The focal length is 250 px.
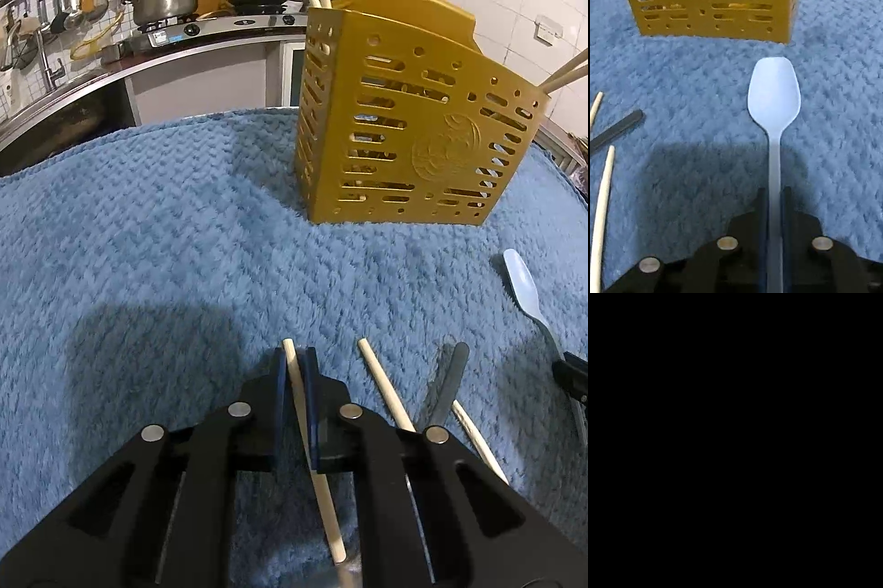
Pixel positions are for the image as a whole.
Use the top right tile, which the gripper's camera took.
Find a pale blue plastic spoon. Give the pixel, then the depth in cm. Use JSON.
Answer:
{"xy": [774, 105], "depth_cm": 15.7}

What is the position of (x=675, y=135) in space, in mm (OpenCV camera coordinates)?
(-39, -7, 158)

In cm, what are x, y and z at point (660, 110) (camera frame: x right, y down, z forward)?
(-5.4, -2.5, 17.1)

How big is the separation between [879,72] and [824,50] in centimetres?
4.8

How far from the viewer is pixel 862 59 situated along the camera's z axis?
6.77 inches

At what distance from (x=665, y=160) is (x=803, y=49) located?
13.3cm

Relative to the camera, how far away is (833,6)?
0.218 m

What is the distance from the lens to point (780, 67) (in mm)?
172

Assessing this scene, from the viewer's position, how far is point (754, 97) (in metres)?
0.163

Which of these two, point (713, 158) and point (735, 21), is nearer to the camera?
point (713, 158)

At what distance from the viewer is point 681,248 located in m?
0.121

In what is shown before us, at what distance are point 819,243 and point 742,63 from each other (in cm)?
14.6

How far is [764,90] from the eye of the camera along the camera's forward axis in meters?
0.164

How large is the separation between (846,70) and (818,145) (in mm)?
70

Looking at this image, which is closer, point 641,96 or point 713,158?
point 713,158

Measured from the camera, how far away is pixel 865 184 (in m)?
0.124

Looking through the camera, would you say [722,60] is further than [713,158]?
Yes

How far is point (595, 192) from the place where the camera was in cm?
14.4
